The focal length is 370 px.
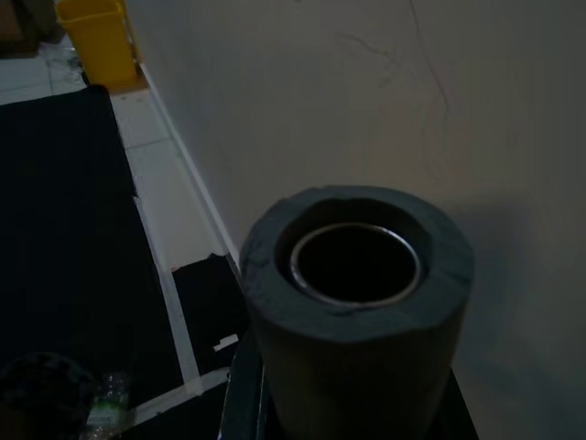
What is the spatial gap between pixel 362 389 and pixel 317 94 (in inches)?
10.02

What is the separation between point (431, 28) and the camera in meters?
0.180

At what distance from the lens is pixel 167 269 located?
0.893m

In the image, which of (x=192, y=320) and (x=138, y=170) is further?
(x=138, y=170)

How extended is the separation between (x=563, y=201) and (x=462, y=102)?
0.062 m

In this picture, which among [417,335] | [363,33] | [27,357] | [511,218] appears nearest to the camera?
[417,335]

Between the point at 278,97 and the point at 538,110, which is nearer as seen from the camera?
the point at 538,110

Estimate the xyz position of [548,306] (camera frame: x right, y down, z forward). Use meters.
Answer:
(0.120, 0.042, 0.174)

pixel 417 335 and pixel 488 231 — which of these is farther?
pixel 488 231

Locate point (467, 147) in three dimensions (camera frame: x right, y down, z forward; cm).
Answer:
(8.7, -3.4, 18.5)

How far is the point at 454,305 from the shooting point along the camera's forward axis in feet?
0.249

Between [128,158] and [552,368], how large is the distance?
1.172 meters

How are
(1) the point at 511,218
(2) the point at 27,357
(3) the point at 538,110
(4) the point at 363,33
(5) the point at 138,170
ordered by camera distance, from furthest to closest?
1. (5) the point at 138,170
2. (2) the point at 27,357
3. (4) the point at 363,33
4. (1) the point at 511,218
5. (3) the point at 538,110

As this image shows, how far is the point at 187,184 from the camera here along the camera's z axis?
107.2 centimetres

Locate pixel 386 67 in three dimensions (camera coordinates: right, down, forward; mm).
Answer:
(55, -86, 216)

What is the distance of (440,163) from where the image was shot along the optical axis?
0.671 ft

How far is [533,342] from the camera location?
18.9 centimetres

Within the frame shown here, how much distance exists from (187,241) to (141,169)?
31.8 cm

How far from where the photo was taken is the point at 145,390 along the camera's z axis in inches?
28.43

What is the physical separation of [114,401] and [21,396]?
0.164 metres

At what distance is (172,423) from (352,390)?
74.1 cm

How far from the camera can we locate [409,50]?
196 mm

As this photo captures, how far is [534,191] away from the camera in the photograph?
0.162 metres
